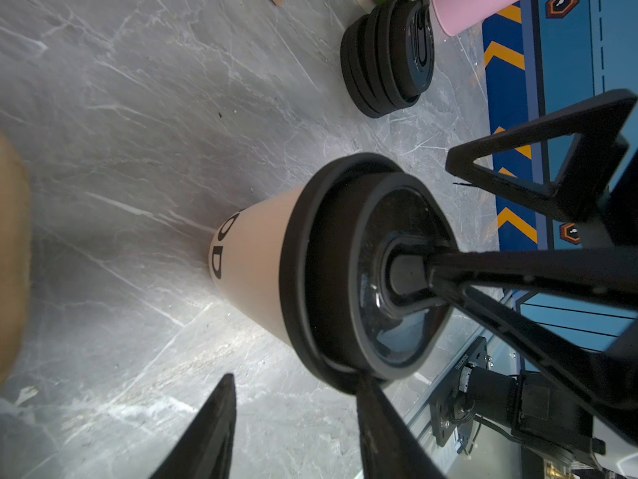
Which is closer to the camera if you compare pixel (394, 261) and pixel (216, 330)?
pixel (394, 261)
Pixel (468, 208) is how far from the camera? Report lengths in inches. Digits only.
19.1
How far off is pixel (480, 315) from whoever took this picture? Report lengths in inches. Digits only.
4.4
is pixel (240, 333) further away than 10 inches from cam
no
Can you measure pixel (240, 333) to pixel (96, 302)? Report lengths in inches. Digits only.
3.5
Order pixel (194, 44) and pixel (96, 302) by distance to the camera: which is closest?
pixel (96, 302)
